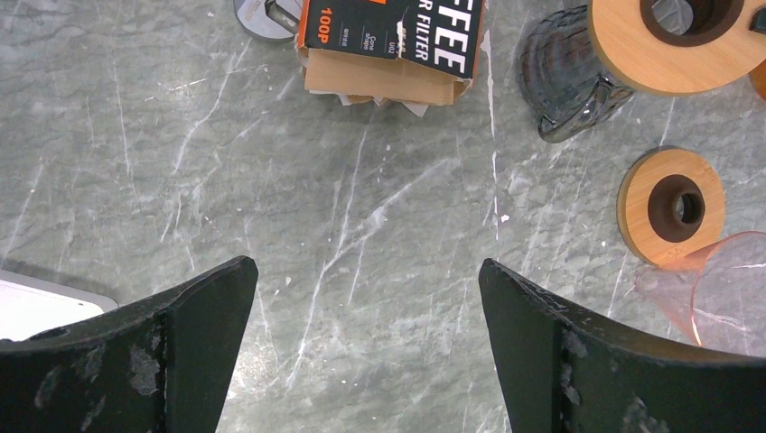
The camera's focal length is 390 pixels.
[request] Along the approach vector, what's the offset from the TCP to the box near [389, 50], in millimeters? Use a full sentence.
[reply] Ignoring sideways offset, the box near [389, 50] is ahead of the fingertips along the gripper's pointing direction by 194 mm.
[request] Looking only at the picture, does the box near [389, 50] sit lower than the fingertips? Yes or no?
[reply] No.
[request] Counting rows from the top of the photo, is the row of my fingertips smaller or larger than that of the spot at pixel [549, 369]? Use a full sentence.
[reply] The row number is smaller for the fingertips.
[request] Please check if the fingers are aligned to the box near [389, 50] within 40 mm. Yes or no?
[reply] yes
